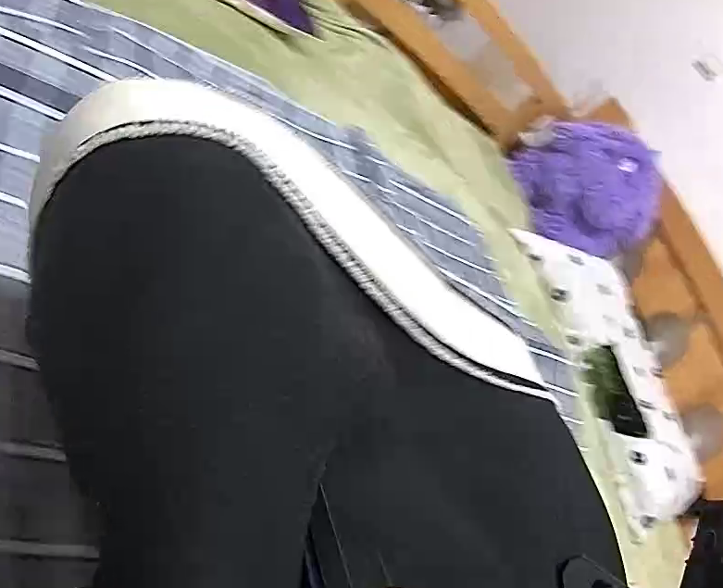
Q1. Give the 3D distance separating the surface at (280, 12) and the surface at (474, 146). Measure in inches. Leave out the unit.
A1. 28.2

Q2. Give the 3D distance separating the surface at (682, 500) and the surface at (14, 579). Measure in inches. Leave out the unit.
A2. 47.0

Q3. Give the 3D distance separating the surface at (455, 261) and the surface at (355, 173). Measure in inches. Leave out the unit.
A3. 7.1

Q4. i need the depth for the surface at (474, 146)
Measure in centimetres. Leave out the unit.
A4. 126.9

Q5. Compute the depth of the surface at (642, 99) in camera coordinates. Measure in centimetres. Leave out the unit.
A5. 149.0

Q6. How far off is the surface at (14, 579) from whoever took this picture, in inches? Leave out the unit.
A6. 5.8

